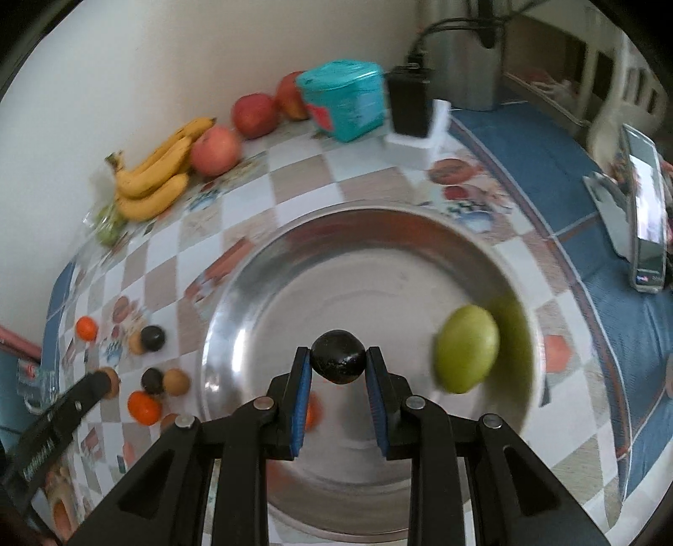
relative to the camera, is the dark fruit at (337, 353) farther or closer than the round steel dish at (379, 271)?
Closer
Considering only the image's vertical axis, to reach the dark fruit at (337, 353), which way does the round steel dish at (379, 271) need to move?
Down
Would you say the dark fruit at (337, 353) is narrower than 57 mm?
Yes
